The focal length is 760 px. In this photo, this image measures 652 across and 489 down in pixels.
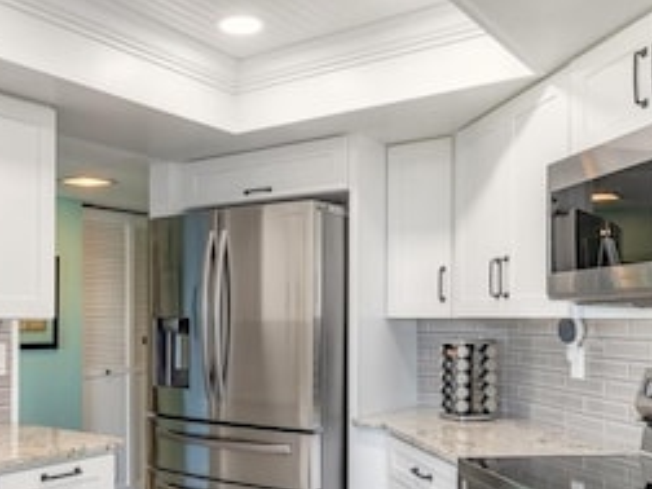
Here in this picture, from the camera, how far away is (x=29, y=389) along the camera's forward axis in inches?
181

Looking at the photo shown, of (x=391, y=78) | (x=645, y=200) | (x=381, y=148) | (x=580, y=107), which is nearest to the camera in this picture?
(x=645, y=200)

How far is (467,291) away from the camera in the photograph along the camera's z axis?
308 cm

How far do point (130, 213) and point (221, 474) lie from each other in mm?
2728

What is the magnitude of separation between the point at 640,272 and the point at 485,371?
1.35 metres

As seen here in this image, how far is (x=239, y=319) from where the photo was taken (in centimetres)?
325

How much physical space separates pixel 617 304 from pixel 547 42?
2.58ft

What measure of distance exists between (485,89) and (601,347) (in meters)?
0.99

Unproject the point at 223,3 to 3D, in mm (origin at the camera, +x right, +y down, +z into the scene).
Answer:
(-360, -806, 2645)

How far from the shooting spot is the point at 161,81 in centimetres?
290

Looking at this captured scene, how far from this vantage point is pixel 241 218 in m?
3.31

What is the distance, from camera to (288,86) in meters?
3.15

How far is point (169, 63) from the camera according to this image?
2.93m

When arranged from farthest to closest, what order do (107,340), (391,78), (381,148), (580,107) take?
(107,340) → (381,148) → (391,78) → (580,107)

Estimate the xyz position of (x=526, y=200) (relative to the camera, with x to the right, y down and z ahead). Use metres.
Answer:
(0.67, -0.14, 2.73)

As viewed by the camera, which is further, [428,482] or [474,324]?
[474,324]

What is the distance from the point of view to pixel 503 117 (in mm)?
2919

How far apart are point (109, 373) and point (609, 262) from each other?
12.9ft

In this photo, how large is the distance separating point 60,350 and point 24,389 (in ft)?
1.20

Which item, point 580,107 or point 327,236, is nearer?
point 580,107

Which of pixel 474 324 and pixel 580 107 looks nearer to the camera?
pixel 580 107

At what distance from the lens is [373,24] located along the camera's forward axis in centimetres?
289

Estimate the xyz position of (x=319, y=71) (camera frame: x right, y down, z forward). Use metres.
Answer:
(-0.04, -0.67, 3.06)
